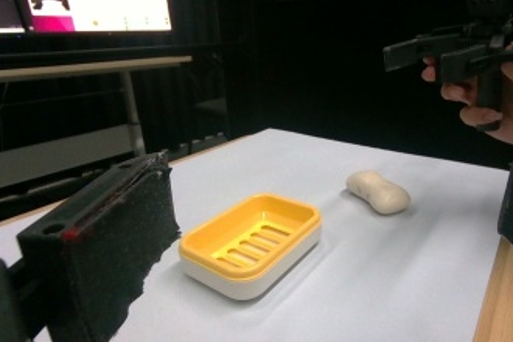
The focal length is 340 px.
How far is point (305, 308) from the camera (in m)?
0.280
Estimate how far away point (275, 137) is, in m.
0.745
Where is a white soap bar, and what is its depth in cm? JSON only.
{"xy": [386, 196], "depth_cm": 41.0}
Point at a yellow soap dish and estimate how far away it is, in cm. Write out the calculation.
Location: (243, 247)
Endpoints: (197, 279), (316, 210)
Size in the image = √((316 − 197)² + (279 − 210)²) = 138 px
True size ≈ 13.4 cm
Distance = focal length × true size / size in the image = 340 × 13.4 / 138 = 33.0 cm
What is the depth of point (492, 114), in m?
0.351
